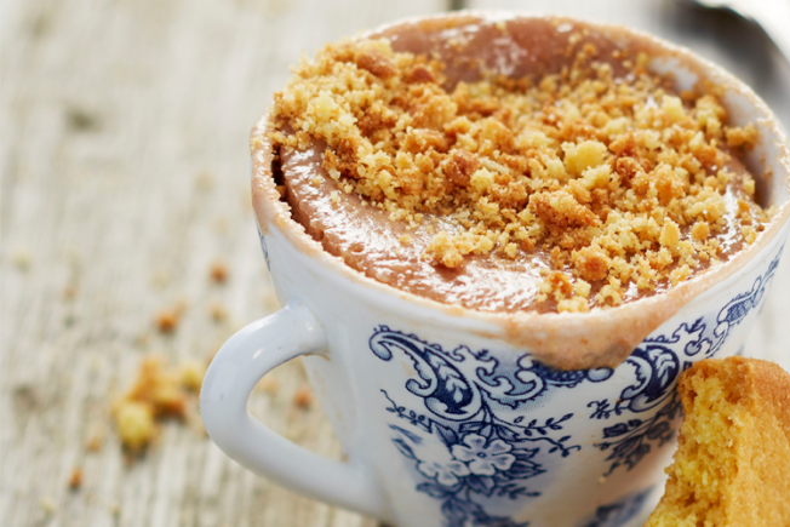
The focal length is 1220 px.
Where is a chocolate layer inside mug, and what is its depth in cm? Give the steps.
Position in the image: (533, 257)
Edge pixels: (275, 166), (766, 177)
Apparent size = sqrt((766 - 275)^2 + (177 - 166)^2) = 491 px
Actual size: about 7.5 cm
Depth = focal length * actual size / apparent size = 1220 * 7.5 / 491 = 18.6 cm
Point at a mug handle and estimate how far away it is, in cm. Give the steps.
Position in the image: (259, 437)
Edge pixels: (235, 333), (337, 505)
Apparent size = sqrt((337 - 235)^2 + (505 - 333)^2) = 200 px
Actual size: about 3.0 cm
Depth = focal length * actual size / apparent size = 1220 * 3.0 / 200 = 18.3 cm
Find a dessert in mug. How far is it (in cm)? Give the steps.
Position in the image: (513, 173)
Edge pixels: (273, 141), (771, 213)
Apparent size = sqrt((771 - 273)^2 + (213 - 141)^2) = 503 px
Actual size: about 8.0 cm
Depth = focal length * actual size / apparent size = 1220 * 8.0 / 503 = 19.4 cm
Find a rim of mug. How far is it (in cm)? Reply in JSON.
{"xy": [550, 321], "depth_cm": 16.8}
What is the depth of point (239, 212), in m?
0.29
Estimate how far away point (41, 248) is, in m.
0.28
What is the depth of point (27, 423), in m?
0.24
